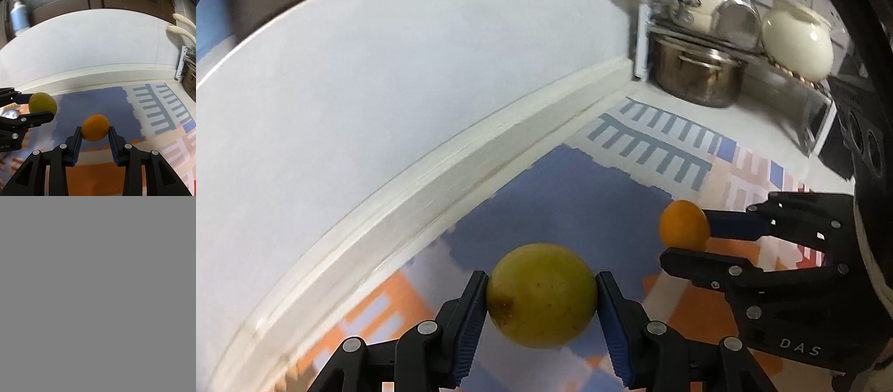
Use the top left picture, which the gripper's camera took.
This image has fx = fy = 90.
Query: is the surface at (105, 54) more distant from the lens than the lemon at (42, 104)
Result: Yes.
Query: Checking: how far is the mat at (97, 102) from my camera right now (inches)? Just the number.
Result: 9.6
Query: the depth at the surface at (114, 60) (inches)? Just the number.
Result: 10.9
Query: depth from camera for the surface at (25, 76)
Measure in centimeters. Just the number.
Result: 26.0
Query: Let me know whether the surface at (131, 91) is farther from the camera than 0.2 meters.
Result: Yes.
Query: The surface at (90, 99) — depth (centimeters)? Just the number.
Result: 25.3
